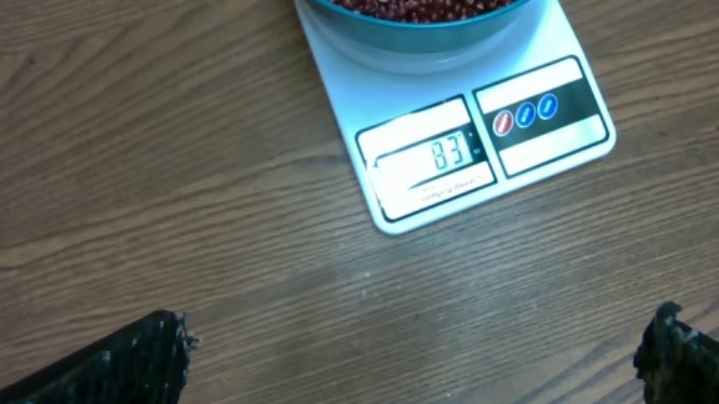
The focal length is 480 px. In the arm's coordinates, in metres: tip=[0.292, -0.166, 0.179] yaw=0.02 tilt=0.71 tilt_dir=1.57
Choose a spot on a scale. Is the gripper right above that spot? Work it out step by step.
Scale: pixel (545, 123)
Where the gripper would land: (411, 310)
Offset right in the image ≈ 0.076 m
Offset up in the image ≈ 0.107 m
Image right, in the arm's axes = (cos(yaw), sin(yaw)) = (cos(0.02), sin(0.02)) = (1.000, 0.020)
Image up, in the arm's axes = (-sin(yaw), cos(yaw)) = (-0.020, 1.000)
Move = offset right × image right + offset up × image up = 0.076 × (1.000, 0.020) + 0.107 × (-0.020, 1.000) = (0.074, 0.109) m
New position = tip + move = (0.292, -0.166) + (0.074, 0.109) = (0.366, -0.057) m
Length of the move = √(0.074² + 0.109²) = 0.132 m
Lined up (within 0.02 m)? 0.132 ≥ 0.02, so no
